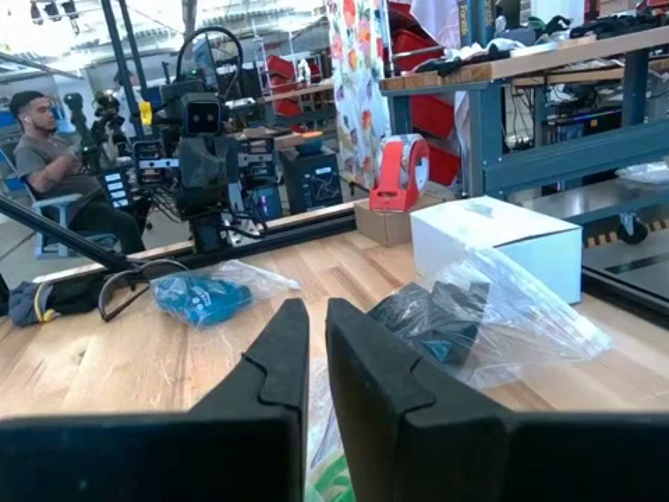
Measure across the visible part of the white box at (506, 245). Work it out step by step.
True size ~ 17.6 cm
Opposite edges: (411, 228), (580, 259)
Size in the image = sqrt((580 - 411)**2 + (259 - 228)**2) = 172 px
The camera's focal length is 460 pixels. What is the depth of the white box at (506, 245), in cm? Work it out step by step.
Distance from the camera = focal length * true size / size in the image = 460 * 17.6 / 172 = 47.1 cm
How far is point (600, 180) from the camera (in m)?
1.853
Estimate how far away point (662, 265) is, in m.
1.944
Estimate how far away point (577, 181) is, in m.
1.878
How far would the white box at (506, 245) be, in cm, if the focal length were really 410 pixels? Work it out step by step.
Distance from the camera = focal length * true size / size in the image = 410 * 17.6 / 172 = 42.0 cm
